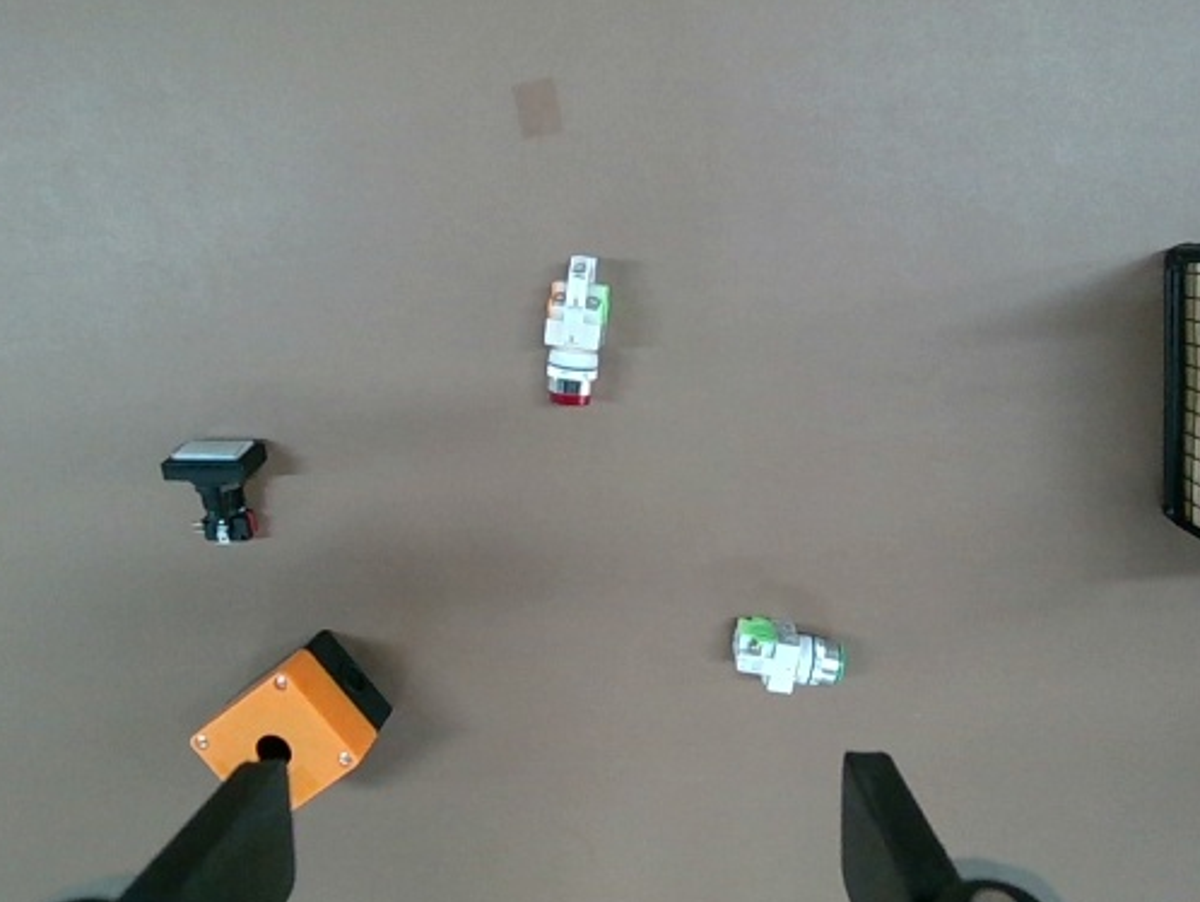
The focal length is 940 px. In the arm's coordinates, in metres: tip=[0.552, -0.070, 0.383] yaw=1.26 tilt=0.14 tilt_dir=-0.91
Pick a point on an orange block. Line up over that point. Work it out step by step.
Orange block: pixel (312, 715)
Where the gripper would land: (666, 394)
Gap right in the picture: about -0.202 m
Gap up in the picture: about -0.172 m
Picture right, in the arm's axes = (cos(yaw), sin(yaw)) = (cos(1.26), sin(1.26)) = (0.306, 0.952)
Picture up, in the arm's axes = (-sin(yaw), cos(yaw)) = (-0.952, 0.306)
Move = gap right * picture right + gap up * picture up = -0.202 * (0.306, 0.952) + (-0.172) * (-0.952, 0.306) = (0.102, -0.245) m
Target = tip + move = (0.552, -0.070) + (0.102, -0.245) = (0.654, -0.315) m
Distance to move = sqrt(0.102^2 + (-0.245)^2) = 0.265 m
Lined up already (within 0.02 m)? 0.265 >= 0.02, so no
